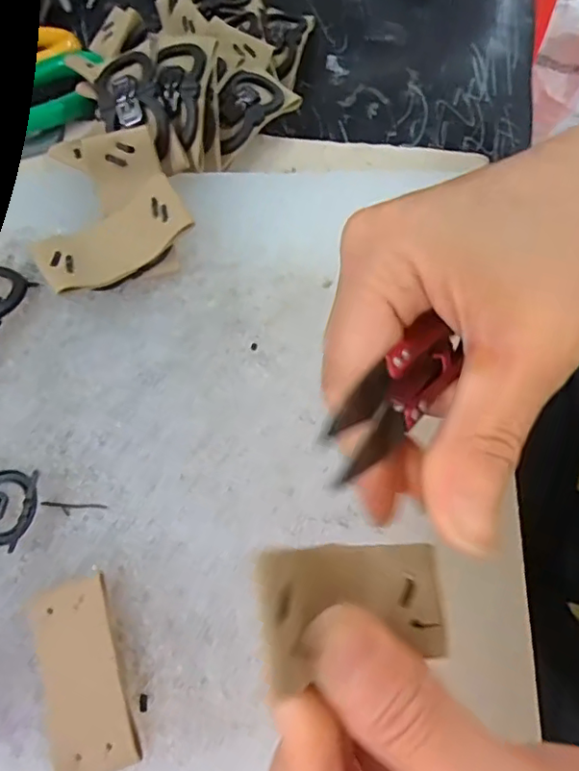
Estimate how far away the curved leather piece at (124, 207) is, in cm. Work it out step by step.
Edges: (34, 261), (175, 191)
Physical span ≈ 6.4 cm
Span in the image = √((175 - 34)² + (261 - 191)²) = 157 px
Focal length ≈ 570 px
Distance from the camera = focal length × physical span / span in the image = 570 × 6.4 / 157 = 23.2 cm
